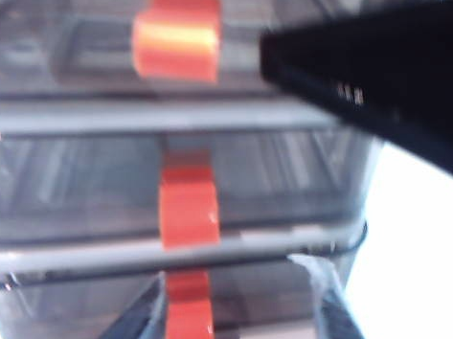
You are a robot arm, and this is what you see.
In this image, is the drawer located at (85, 175) less than 3 centimeters from the tips of the fingers?
[a] No [b] Yes
a
